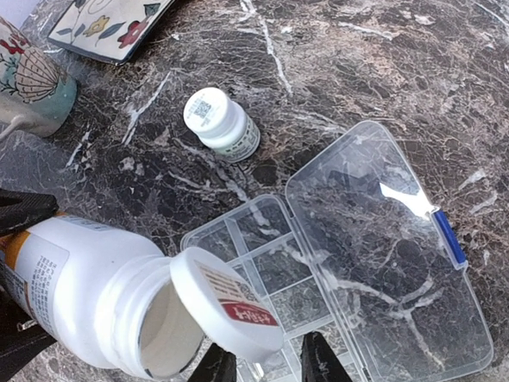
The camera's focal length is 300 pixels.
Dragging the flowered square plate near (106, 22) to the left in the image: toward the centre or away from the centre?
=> away from the centre
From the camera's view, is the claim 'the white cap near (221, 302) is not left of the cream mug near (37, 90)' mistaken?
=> no
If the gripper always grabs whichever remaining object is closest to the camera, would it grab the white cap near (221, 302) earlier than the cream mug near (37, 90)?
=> yes
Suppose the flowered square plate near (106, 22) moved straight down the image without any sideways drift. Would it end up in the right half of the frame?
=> no
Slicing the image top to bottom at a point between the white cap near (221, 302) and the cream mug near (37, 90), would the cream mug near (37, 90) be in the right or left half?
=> left
